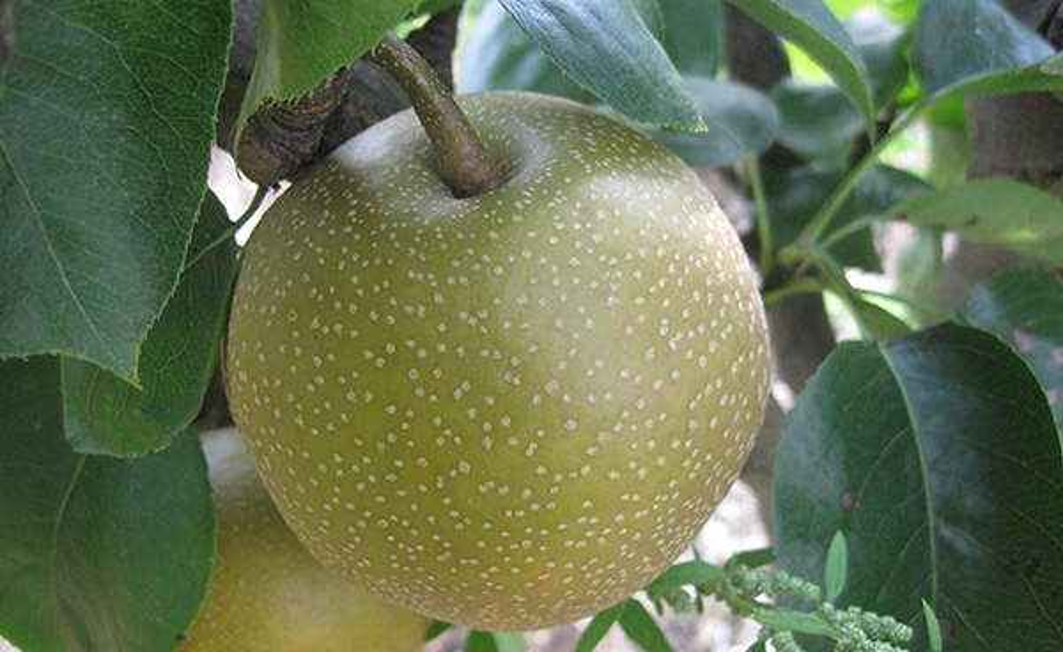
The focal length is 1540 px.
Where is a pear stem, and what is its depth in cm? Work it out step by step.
Location: (440, 121)
Edges: (385, 34), (486, 192)
Span in the image = sqrt((486 - 385)^2 + (192 - 34)^2) = 188 px
Physical span: about 2.9 cm
Depth = focal length * physical span / span in the image = 1540 * 2.9 / 188 = 23.8 cm
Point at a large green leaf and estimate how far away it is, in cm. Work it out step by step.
Location: (160, 360)
Edges: (98, 452), (231, 224)
Span in the image = sqrt((231 - 98)^2 + (452 - 224)^2) = 264 px
Physical span: about 4.2 cm
Depth = focal length * physical span / span in the image = 1540 * 4.2 / 264 = 24.5 cm
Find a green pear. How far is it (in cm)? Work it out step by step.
Location: (496, 364)
Edges: (231, 385), (768, 348)
Span in the image = sqrt((768 - 231)^2 + (385 - 348)^2) = 538 px
Physical span: about 8.0 cm
Depth = focal length * physical span / span in the image = 1540 * 8.0 / 538 = 22.9 cm
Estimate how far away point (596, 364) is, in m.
0.221
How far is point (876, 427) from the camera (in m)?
0.289
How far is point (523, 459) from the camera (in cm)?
22.2
